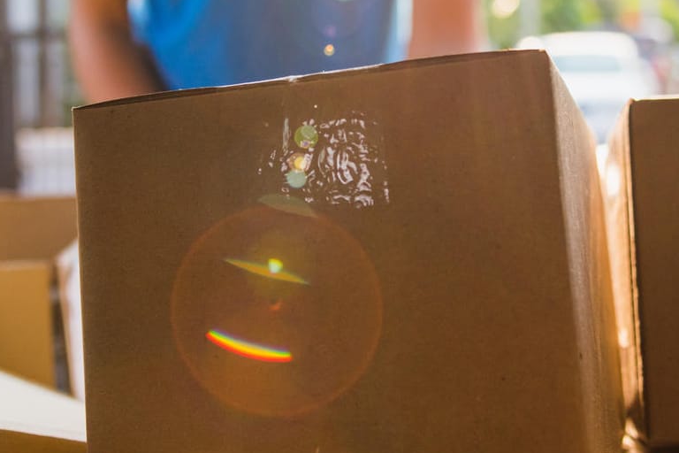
1. How far is the stacked cardboard box seen at (349, 305) from where the picture was taken? Use a full sentence.
Along the camera's viewing axis, the stacked cardboard box seen at (349, 305) is 90.3 centimeters out.
